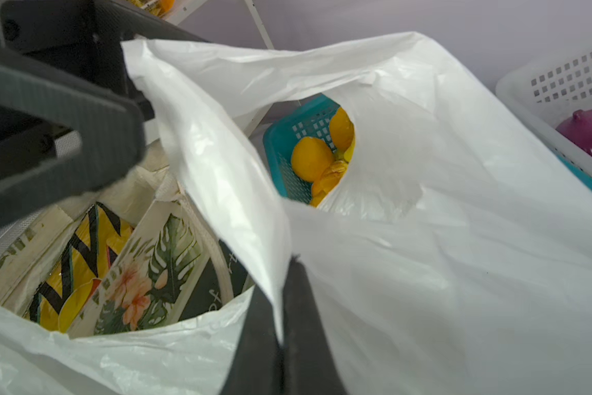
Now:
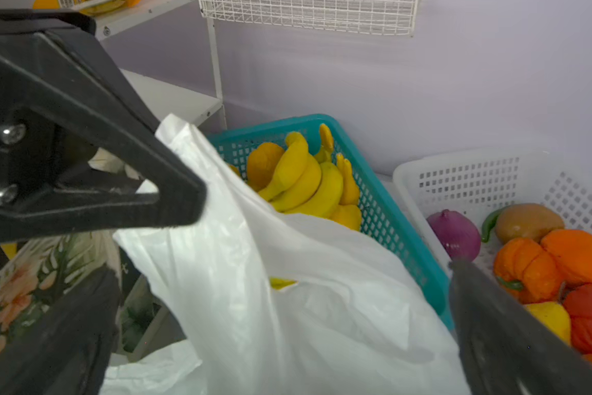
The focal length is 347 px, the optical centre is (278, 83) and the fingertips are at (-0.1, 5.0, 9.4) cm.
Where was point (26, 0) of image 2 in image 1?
out of view
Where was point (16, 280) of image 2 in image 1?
[127, 282]
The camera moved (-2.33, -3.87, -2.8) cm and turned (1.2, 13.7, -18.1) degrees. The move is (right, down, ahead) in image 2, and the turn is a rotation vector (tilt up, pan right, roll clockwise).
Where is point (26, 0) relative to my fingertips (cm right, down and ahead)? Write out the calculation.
Same point in image 1: out of view, so can't triangulate
Depth ~ 13.8 cm
Right of the camera ~ -10.1 cm
Down from the camera ~ -3.1 cm
Offset = (right, down, depth) - fingertips = (-10.1, -3.1, 13.8) - (-0.1, 5.0, 9.4) = (-10.0, -8.1, 4.4) cm
Between the fingers? no
